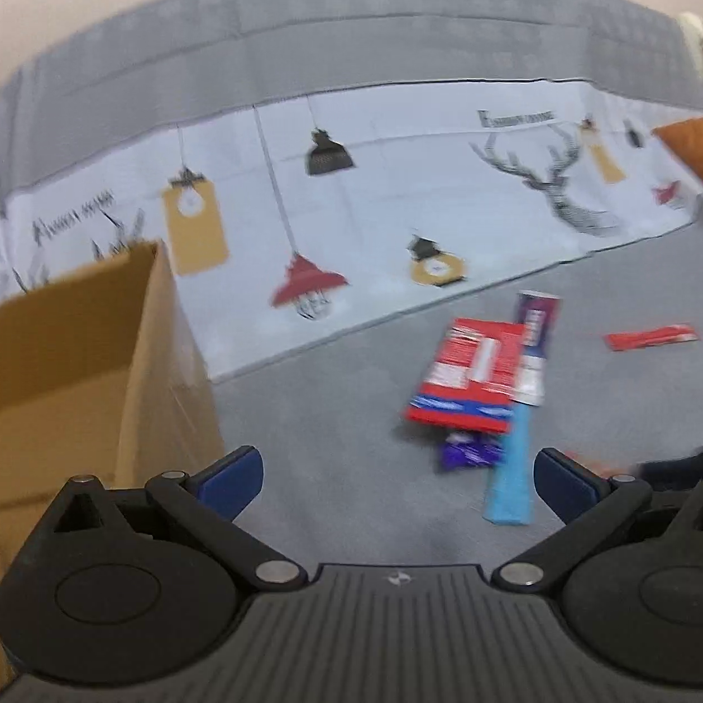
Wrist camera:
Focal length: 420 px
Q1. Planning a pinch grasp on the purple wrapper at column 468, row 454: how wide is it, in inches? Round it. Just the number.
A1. 1

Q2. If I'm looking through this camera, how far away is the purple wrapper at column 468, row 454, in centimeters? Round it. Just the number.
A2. 25

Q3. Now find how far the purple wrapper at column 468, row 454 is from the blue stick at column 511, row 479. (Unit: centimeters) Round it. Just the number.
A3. 3

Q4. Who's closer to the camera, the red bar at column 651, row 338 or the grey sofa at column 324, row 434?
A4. grey sofa

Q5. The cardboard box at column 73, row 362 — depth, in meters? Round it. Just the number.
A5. 0.28

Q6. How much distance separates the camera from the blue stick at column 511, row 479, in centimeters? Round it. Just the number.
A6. 24

